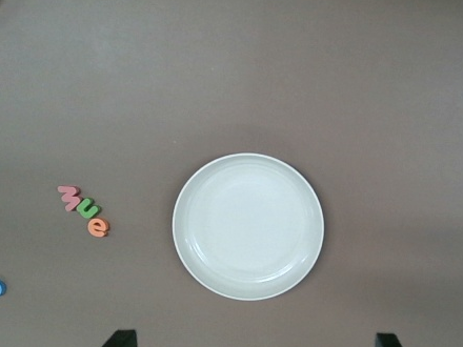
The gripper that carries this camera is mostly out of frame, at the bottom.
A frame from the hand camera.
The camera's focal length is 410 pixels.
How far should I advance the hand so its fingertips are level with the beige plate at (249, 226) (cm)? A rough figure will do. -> 39
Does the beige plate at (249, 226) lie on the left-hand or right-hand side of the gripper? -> left
